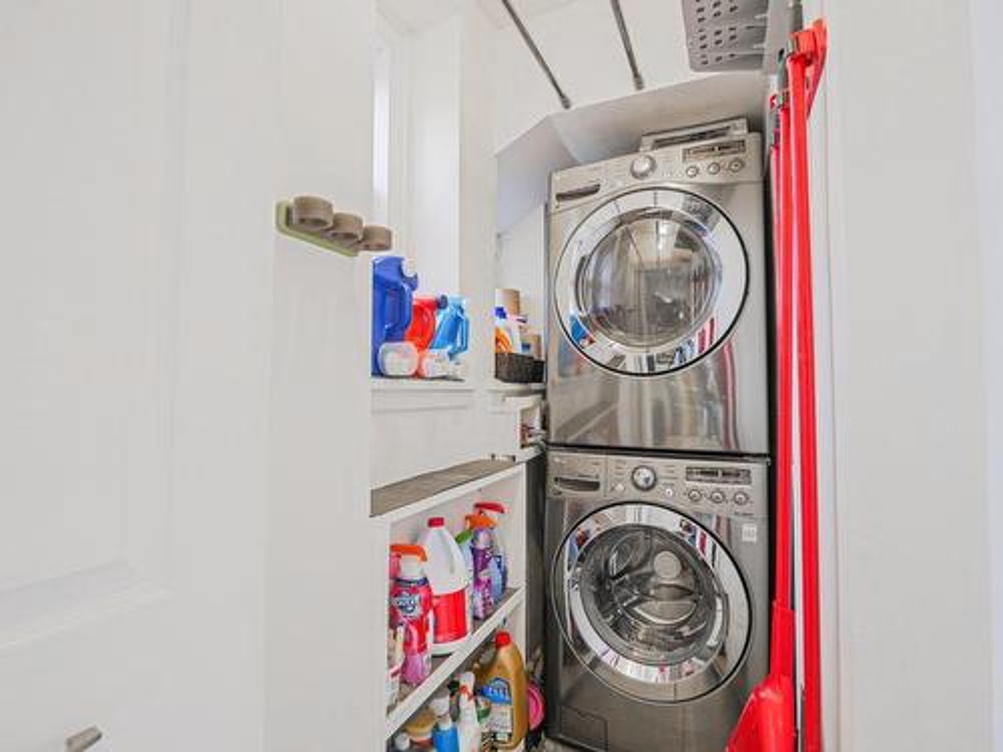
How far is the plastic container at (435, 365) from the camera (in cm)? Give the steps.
Edge pixels: (418, 365), (454, 365)
Real size ≈ 9.5 cm
Apparent size = 454 − 418 = 36 px
Focal length ≈ 500 px
Distance = focal length × real size / apparent size = 500 × 9.5 / 36 = 131.9 cm
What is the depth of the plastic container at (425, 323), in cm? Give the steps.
Edge pixels: (430, 296), (417, 351)
Real size ≈ 15.3 cm
Apparent size = √((430 − 417)² + (351 − 296)²) = 57 px
Distance = focal length × real size / apparent size = 500 × 15.3 / 57 = 134.2 cm
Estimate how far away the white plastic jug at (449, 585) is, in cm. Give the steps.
Edge pixels: (437, 516), (453, 651)
Real size ≈ 32.9 cm
Apparent size = √((453 − 437)² + (651 − 516)²) = 136 px
Distance = focal length × real size / apparent size = 500 × 32.9 / 136 = 121.0 cm
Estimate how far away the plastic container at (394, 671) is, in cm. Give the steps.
Edge pixels: (396, 626), (394, 704)
Real size ≈ 16.1 cm
Apparent size = √((396 − 394)² + (704 − 626)²) = 78 px
Distance = focal length × real size / apparent size = 500 × 16.1 / 78 = 103.2 cm
